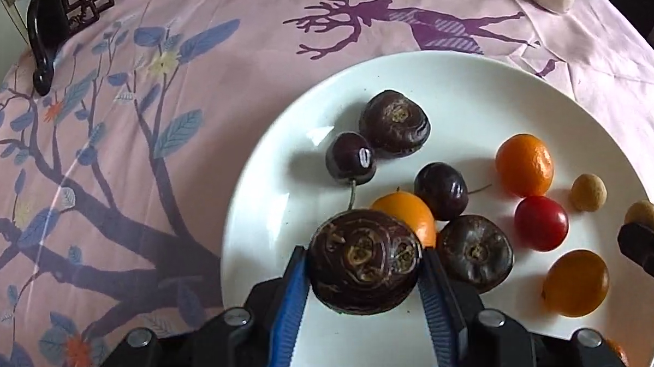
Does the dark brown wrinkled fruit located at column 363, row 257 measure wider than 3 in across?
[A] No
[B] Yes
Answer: A
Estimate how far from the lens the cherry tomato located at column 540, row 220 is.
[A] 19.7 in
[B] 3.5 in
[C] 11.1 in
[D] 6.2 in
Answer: D
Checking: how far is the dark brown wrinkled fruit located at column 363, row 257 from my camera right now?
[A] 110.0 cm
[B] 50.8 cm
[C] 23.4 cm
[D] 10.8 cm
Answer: D
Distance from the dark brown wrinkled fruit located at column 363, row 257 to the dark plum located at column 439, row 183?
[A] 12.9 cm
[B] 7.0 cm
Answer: B
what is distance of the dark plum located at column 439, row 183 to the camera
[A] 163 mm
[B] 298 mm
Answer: A
